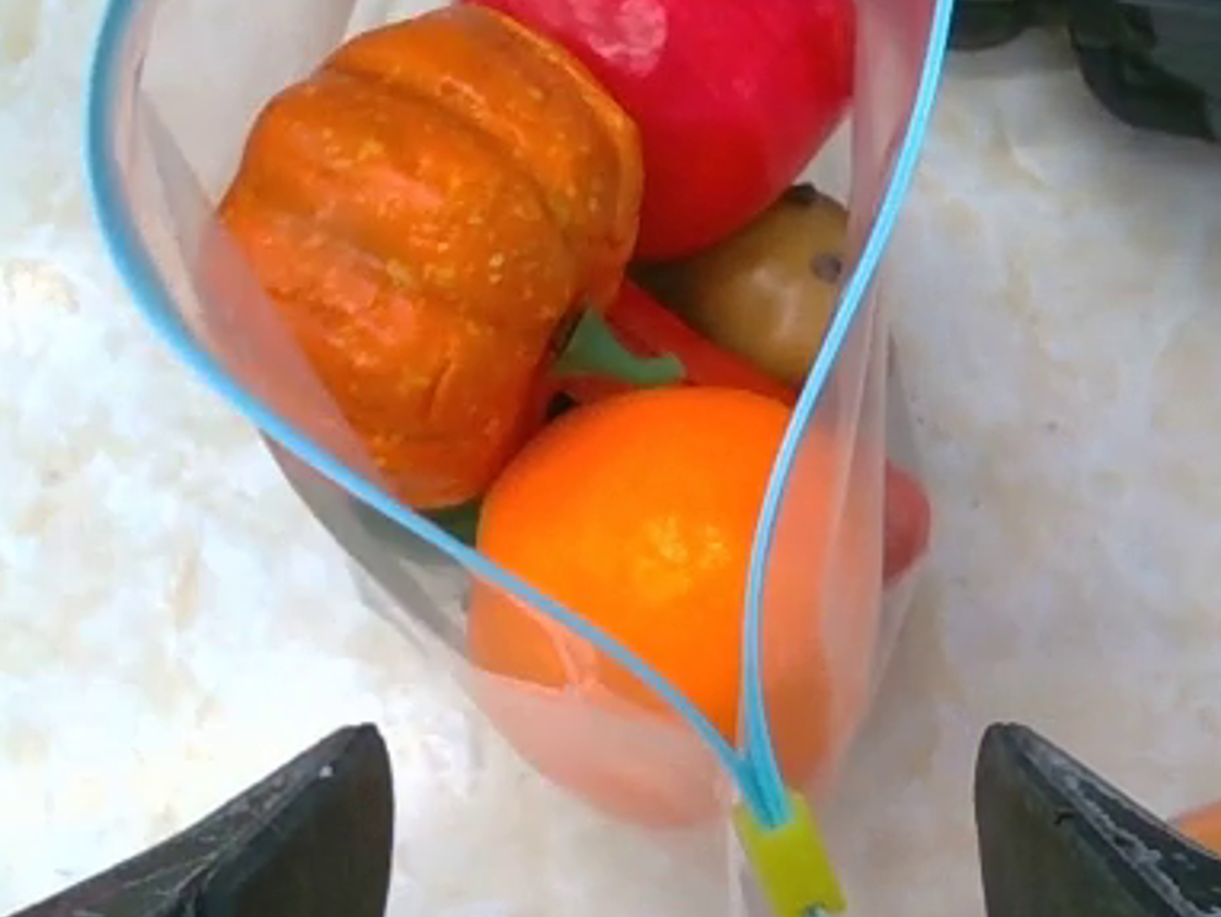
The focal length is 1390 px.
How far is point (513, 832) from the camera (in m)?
0.354
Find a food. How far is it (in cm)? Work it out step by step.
Pixel: (433, 202)
Opposite edges: (263, 109), (560, 336)
Size in pixels = √((560 - 263)² + (336 - 109)²) = 374 px
Actual size ≈ 5.2 cm
Distance = focal length × actual size / size in pixels = 1390 × 5.2 / 374 = 19.3 cm
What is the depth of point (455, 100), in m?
0.199
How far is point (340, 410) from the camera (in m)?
0.195
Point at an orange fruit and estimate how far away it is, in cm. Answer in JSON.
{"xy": [631, 496], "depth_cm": 20.8}
